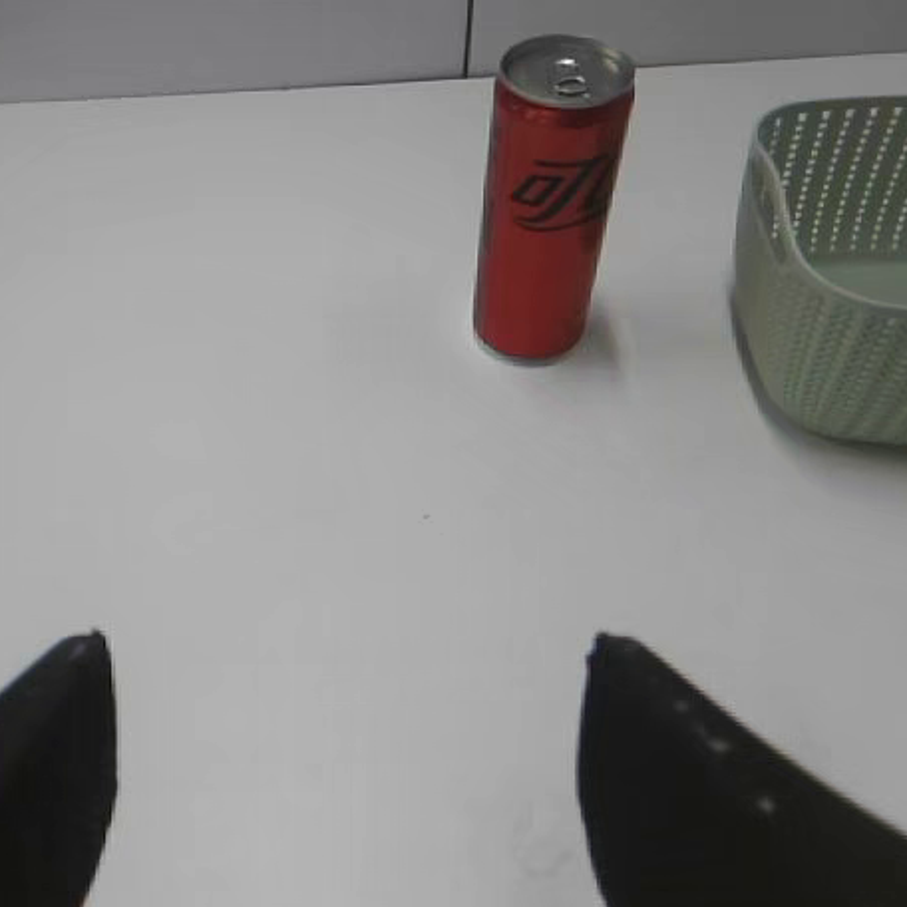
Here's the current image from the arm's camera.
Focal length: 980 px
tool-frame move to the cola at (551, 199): 9.2 cm right, 2.4 cm up and 32.4 cm forward
